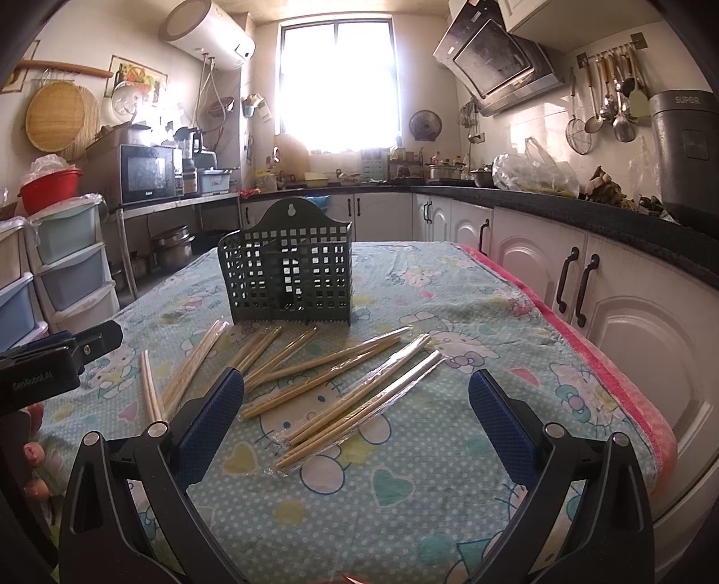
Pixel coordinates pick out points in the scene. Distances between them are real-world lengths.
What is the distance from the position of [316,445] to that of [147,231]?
5.624ft

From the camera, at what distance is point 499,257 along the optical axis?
694 mm

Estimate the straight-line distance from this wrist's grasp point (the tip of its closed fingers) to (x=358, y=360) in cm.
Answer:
15.3

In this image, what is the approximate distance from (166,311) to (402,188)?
1742mm

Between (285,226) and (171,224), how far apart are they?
1.658 metres

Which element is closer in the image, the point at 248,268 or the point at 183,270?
the point at 248,268

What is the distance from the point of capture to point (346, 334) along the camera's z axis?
0.340 m

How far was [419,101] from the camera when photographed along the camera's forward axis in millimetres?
2004

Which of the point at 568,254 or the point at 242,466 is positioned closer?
the point at 242,466

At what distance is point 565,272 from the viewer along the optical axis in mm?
389

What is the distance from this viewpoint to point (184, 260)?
1221 millimetres

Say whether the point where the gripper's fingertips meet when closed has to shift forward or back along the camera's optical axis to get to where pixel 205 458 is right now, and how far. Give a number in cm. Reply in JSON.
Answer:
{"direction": "back", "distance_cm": 6.2}

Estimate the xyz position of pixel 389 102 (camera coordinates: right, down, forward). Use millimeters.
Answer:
(301, -1801, 2103)

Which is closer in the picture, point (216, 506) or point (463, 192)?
point (216, 506)

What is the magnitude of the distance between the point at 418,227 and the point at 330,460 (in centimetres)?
173.9

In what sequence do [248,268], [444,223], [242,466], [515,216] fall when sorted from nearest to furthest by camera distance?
[242,466], [248,268], [515,216], [444,223]

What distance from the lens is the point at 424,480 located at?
0.148 metres

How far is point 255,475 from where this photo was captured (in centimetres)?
15.3

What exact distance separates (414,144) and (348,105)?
736mm

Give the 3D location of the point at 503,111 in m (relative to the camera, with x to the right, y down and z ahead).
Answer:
(0.943, -1.184, 1.297)

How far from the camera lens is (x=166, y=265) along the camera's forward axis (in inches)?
45.66

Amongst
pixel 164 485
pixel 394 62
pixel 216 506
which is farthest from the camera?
pixel 394 62

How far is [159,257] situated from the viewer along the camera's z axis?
1141 millimetres

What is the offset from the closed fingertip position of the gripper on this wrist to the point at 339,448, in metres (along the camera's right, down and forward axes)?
(-0.015, 0.075, 0.050)

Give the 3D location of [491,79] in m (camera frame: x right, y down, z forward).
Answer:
(0.787, -1.265, 1.098)

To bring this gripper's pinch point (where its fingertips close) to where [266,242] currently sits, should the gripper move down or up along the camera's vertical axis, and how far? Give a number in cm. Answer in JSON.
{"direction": "up", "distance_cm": 11.7}

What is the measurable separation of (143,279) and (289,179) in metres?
1.566
